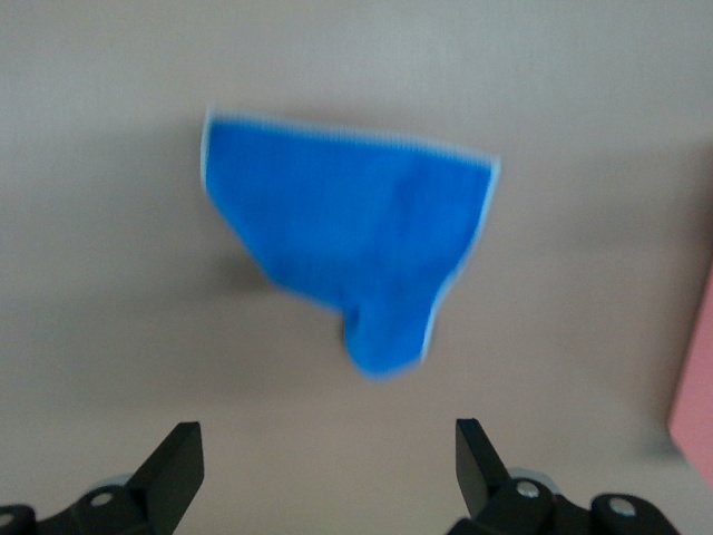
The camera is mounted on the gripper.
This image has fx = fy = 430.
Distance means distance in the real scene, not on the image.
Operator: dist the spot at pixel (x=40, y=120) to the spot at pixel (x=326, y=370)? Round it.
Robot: 12 inches
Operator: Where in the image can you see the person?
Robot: I don't see any person in this image.
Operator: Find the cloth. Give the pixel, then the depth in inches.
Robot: (x=345, y=241), 14 inches
